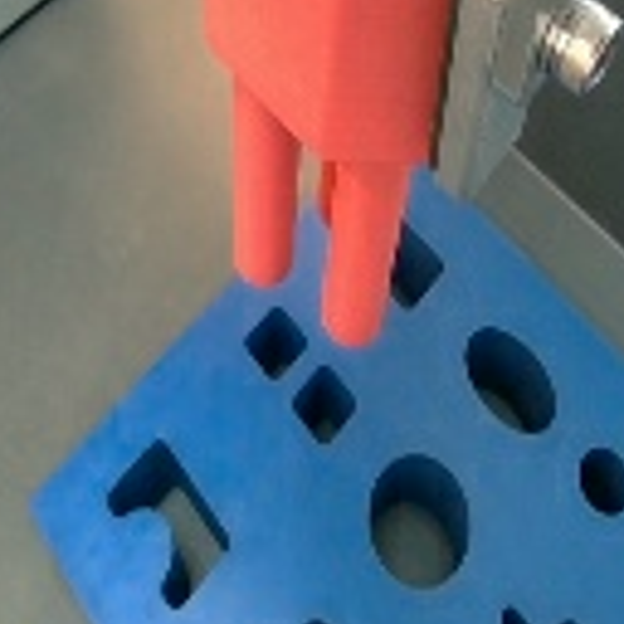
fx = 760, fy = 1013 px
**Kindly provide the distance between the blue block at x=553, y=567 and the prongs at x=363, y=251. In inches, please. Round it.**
8in.

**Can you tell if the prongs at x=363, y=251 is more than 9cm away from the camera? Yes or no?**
Yes.

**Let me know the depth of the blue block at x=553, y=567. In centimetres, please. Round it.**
32cm.

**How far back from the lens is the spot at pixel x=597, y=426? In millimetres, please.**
345mm.

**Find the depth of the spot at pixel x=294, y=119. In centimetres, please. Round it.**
13cm.

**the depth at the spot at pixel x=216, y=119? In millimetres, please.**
475mm.

